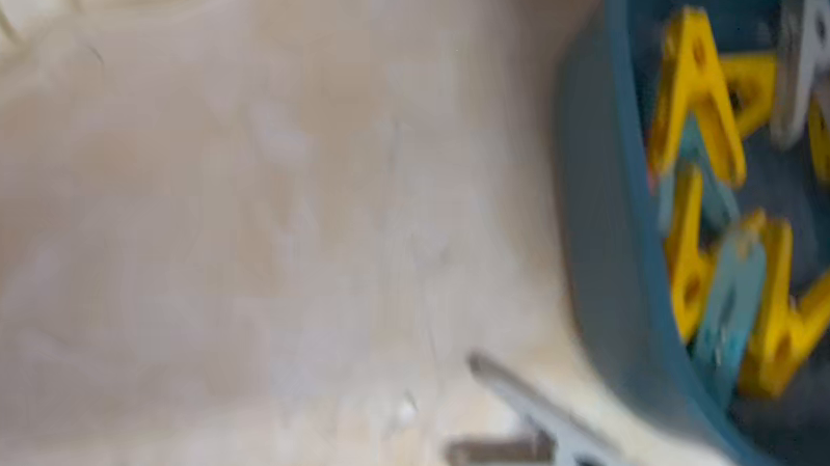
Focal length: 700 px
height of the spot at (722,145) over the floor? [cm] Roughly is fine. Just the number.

2

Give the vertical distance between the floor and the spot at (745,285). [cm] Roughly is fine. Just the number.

2

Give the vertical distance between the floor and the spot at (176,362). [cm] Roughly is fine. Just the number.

0

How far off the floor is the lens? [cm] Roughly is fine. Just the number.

22

